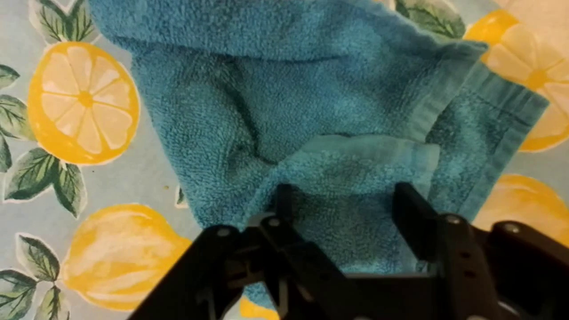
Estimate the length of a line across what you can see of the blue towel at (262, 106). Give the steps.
True size ≈ 20.7 cm
Opposite edges: (131, 65), (497, 179)
Size in the image = √((497 - 131)² + (179 - 65)²) = 383 px
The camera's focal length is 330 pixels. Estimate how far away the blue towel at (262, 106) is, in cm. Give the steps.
Distance = focal length · true size / size in the image = 330 · 20.7 / 383 = 17.8 cm
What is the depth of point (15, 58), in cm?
21.3
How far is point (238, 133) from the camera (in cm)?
17.6
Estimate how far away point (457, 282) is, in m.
0.08
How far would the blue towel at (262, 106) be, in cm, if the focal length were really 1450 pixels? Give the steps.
Distance = focal length · true size / size in the image = 1450 · 20.7 / 383 = 78.4 cm
